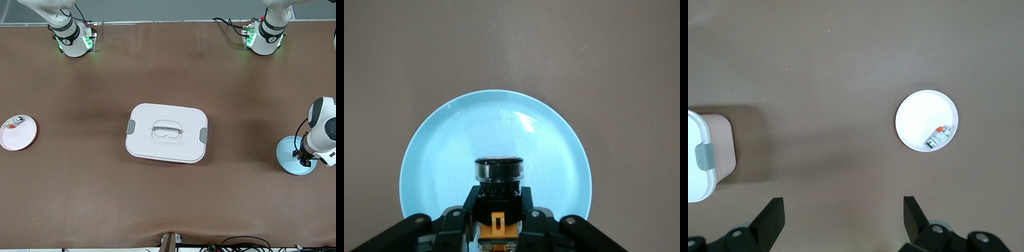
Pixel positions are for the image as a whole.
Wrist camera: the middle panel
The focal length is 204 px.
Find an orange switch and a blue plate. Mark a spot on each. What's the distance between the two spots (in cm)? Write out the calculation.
Orange switch: at (498, 230), depth: about 13.0 cm
Blue plate: at (448, 152), depth: about 21.3 cm
Offset across the image: about 7.0 cm
Depth offset = 21.3 - 13.0 = 8.3 cm
Distance = sqrt(offset across the image^2 + depth offset^2) = sqrt(7.0^2 + 8.3^2) = 10.9 cm
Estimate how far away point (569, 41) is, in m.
0.219
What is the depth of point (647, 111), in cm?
21.1
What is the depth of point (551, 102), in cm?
21.6
